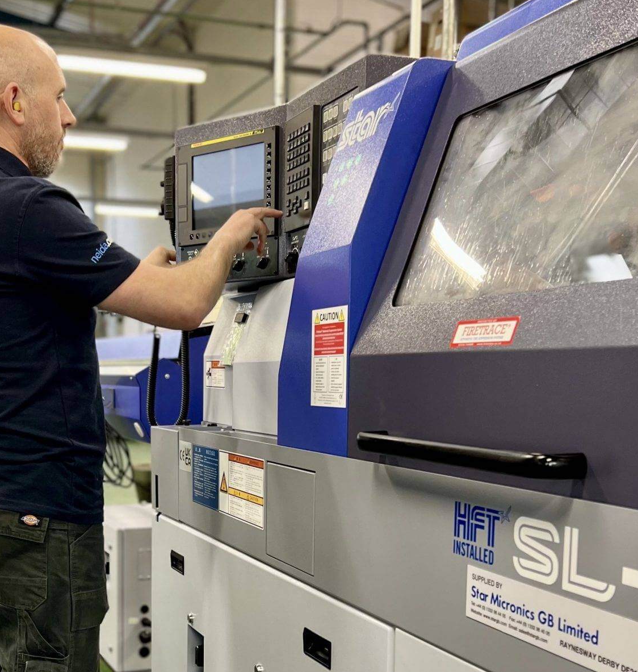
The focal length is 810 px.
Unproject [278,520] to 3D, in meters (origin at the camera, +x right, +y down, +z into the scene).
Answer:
(-0.06, 0.29, 1.27)

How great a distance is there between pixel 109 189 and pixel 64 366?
43.8 ft

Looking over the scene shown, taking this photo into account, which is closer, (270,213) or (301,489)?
(301,489)

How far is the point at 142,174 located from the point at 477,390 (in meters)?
12.3

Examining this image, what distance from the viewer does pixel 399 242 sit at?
1133 millimetres

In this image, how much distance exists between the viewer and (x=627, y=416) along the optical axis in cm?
70

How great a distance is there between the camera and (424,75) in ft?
3.86

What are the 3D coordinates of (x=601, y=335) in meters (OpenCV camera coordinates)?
(0.25, 0.00, 0.73)

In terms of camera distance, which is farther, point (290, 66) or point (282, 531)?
point (290, 66)

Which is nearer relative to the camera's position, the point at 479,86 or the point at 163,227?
the point at 479,86

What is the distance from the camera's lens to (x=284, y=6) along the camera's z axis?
329cm

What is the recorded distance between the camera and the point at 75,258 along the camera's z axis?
1240mm

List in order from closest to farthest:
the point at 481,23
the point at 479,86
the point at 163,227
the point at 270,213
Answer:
the point at 479,86
the point at 270,213
the point at 481,23
the point at 163,227

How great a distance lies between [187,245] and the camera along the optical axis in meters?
1.76

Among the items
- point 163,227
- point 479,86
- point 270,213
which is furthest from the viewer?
point 163,227

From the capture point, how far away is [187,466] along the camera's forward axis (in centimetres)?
163

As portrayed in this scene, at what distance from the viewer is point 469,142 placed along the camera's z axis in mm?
1104

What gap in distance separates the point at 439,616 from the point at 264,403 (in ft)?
2.05

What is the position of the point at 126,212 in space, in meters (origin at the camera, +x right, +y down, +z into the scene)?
(-2.60, -1.66, 10.96)

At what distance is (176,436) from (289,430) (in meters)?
0.50

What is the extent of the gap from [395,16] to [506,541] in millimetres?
7548

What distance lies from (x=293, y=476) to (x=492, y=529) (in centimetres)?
45

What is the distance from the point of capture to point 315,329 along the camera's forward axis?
1.21 metres
